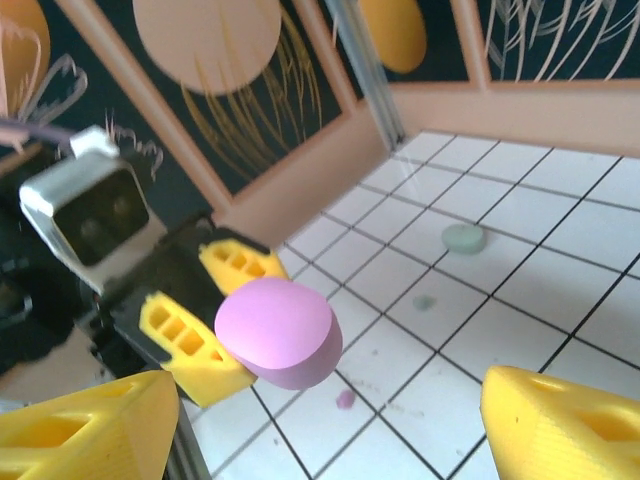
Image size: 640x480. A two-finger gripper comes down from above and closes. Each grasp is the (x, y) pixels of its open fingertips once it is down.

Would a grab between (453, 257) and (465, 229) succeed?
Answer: Yes

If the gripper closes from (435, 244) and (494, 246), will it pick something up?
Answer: Yes

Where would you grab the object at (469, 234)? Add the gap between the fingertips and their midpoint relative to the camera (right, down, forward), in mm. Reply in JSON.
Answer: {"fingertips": [[440, 240], [489, 248]], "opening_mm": 75, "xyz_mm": [207, 0, 566]}

